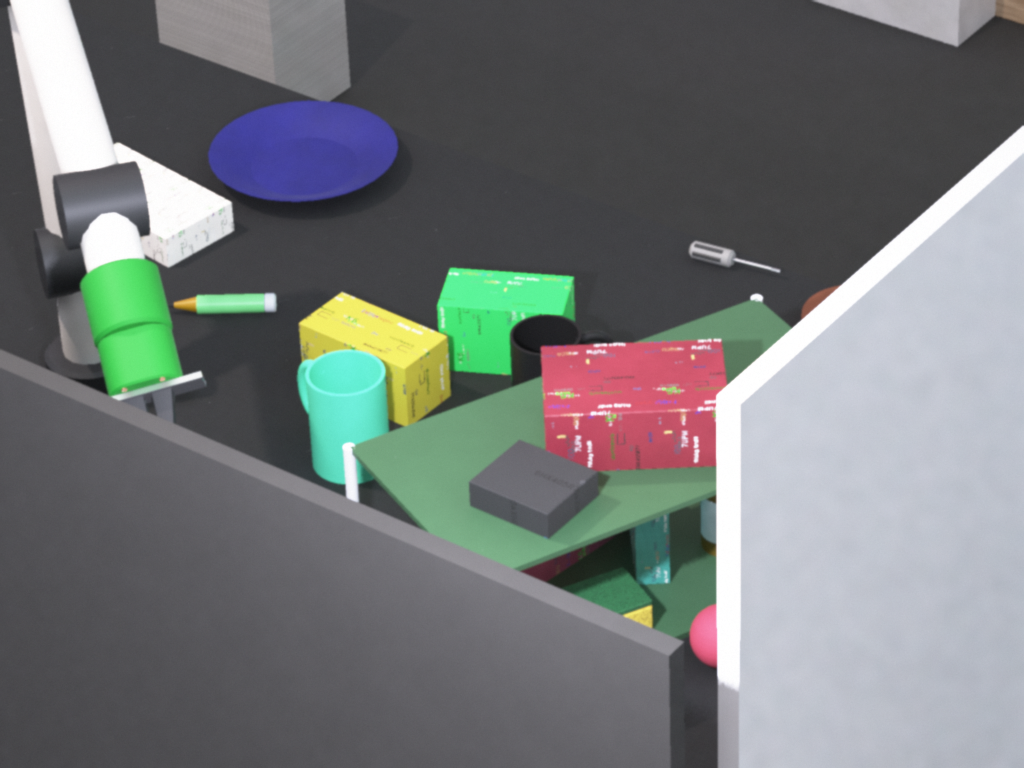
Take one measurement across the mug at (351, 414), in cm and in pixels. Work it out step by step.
True size ≈ 7.3 cm
Endpoints: (310, 423), (386, 408)
Apparent size = √((386 - 310)² + (423 - 408)²) = 77 px
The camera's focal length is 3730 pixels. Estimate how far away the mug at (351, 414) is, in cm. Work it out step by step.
Depth = focal length · true size / apparent size = 3730 · 7.3 / 77 = 353.6 cm
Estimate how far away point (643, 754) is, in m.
2.881
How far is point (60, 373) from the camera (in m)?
3.623
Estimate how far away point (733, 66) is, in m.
5.862
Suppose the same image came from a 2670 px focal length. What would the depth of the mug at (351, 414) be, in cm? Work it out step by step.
Depth = focal length · true size / apparent size = 2670 · 7.3 / 77 = 253.1 cm
